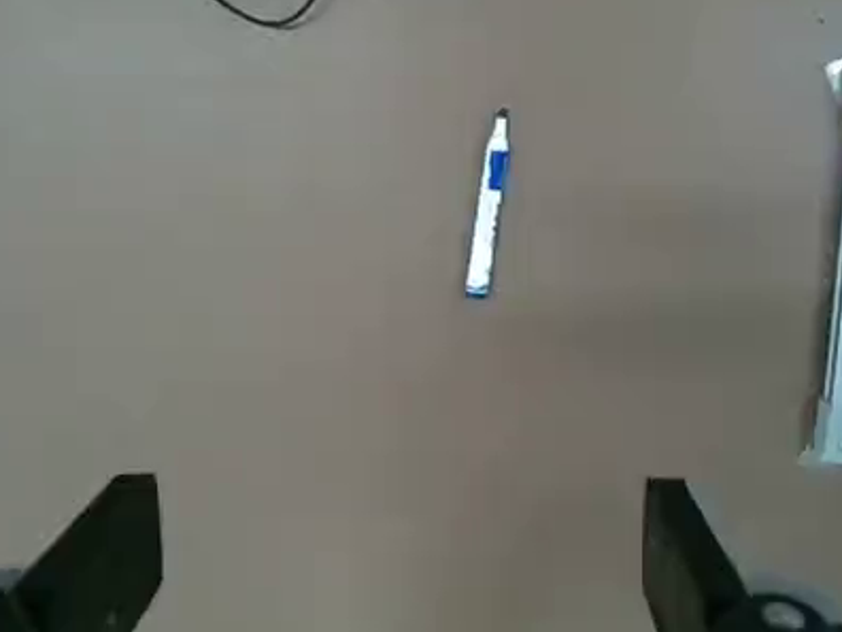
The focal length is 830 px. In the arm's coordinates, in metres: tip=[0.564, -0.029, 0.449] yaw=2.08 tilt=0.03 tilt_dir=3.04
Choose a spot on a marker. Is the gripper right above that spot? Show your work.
Marker: pixel (496, 152)
Where the gripper would land: (438, 229)
Offset right in the image ≈ 0.041 m
Offset up in the image ≈ 0.056 m
Image right, in the arm's axes = (cos(yaw), sin(yaw)) = (cos(2.08), sin(2.08)) = (-0.487, 0.873)
Image up, in the arm's axes = (-sin(yaw), cos(yaw)) = (-0.873, -0.487)
Move = offset right × image right + offset up × image up = 0.041 × (-0.487, 0.873) + 0.056 × (-0.873, -0.487) = (-0.069, 0.009) m
New position = tip + move = (0.564, -0.029) + (-0.069, 0.009) = (0.495, -0.020) m
Length of the move = √((-0.069)² + 0.009²) = 0.070 m
Lined up (within 0.02 m)? 0.070 ≥ 0.02, so no
